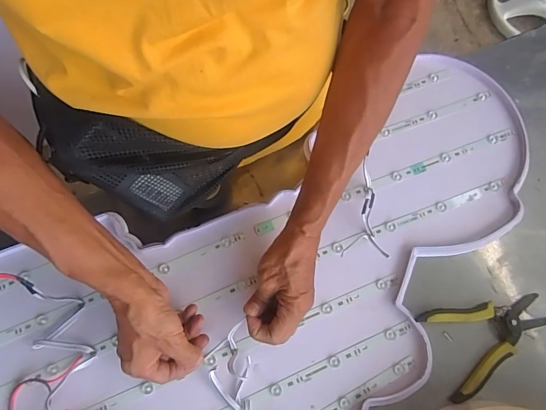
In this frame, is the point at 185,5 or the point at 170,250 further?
the point at 170,250

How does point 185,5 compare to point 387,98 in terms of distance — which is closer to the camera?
point 185,5

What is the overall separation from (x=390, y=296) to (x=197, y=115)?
0.315m

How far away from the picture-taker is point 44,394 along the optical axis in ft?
1.471

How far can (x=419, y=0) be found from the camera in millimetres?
311

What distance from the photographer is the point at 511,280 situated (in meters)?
0.469

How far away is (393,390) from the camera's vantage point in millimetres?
428

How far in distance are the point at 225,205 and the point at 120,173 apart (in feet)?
0.574

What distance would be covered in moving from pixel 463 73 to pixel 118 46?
19.61 inches

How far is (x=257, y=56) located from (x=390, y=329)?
345 millimetres

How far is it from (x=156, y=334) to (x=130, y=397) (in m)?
0.129

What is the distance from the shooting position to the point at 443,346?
0.445 m

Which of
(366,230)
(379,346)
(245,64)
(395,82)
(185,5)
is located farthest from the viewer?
(366,230)

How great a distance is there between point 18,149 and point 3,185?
0.117 ft

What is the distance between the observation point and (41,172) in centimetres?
37.5

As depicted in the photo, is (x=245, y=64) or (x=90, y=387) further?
(x=90, y=387)

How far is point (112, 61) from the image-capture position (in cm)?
28.7

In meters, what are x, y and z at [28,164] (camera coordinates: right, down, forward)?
(-0.218, -0.034, 0.367)

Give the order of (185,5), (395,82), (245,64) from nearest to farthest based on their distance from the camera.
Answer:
(185,5) < (245,64) < (395,82)

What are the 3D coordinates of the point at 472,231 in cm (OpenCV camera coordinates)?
(27.1, 3.6, 49.1)

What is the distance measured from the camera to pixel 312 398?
0.432m

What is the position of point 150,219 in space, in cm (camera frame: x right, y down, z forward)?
(-18.5, 2.5, 60.3)

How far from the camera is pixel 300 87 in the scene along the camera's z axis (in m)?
0.353
